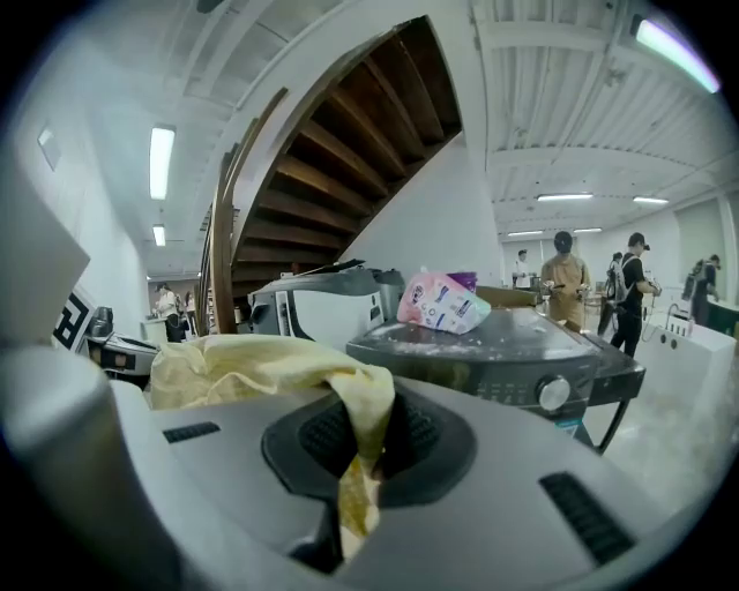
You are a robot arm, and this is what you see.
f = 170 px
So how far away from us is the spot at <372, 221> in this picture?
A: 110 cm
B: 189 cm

B

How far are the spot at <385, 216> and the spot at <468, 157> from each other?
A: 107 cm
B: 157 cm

A

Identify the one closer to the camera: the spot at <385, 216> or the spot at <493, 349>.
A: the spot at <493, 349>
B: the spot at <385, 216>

A

